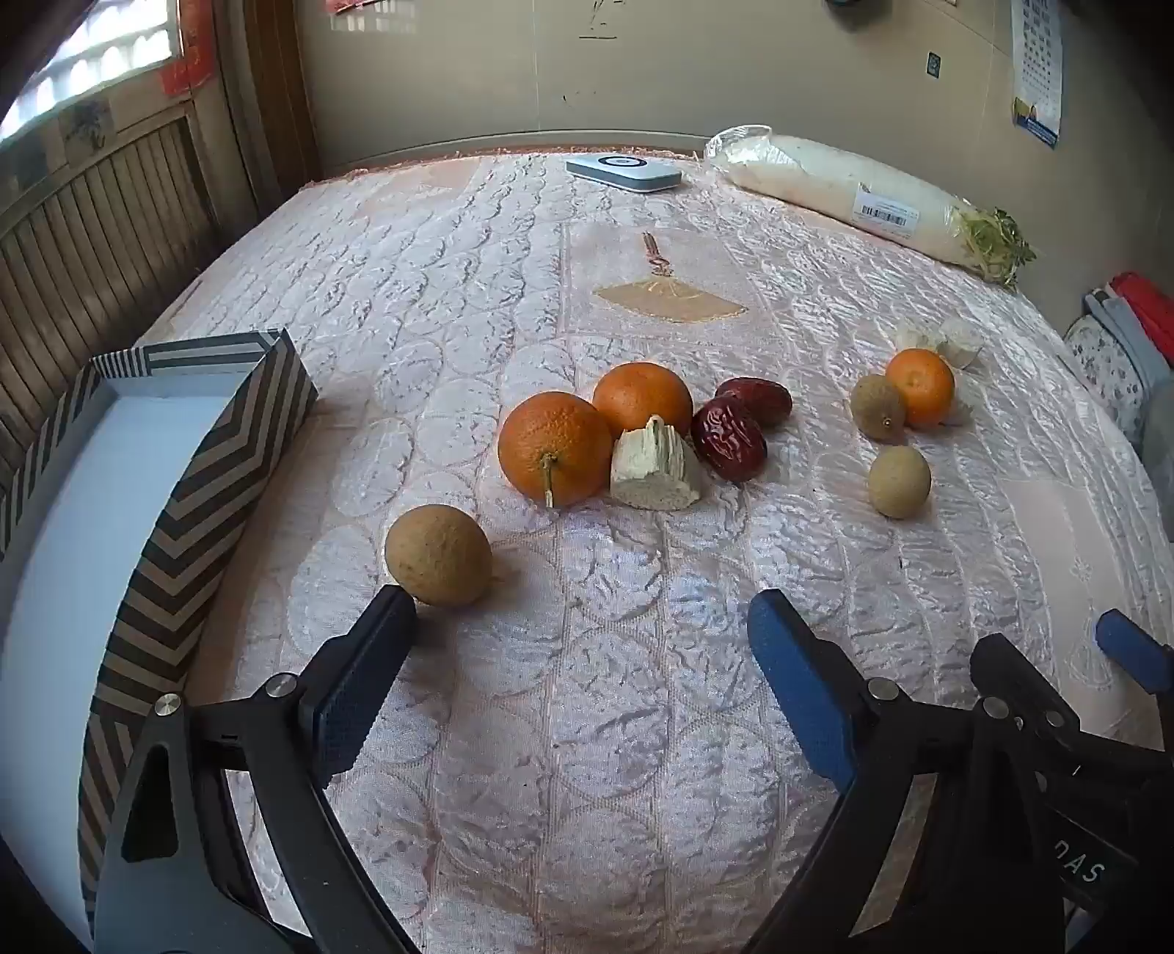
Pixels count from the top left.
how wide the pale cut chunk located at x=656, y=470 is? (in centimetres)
approx. 2.4 centimetres

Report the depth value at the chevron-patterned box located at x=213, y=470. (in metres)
approx. 0.109 metres

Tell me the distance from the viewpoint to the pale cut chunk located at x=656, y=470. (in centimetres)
approx. 11.5 centimetres

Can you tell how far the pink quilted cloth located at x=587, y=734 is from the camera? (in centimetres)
approx. 9.8 centimetres

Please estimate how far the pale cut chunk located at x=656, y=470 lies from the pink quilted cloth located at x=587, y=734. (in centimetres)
approx. 6.9 centimetres

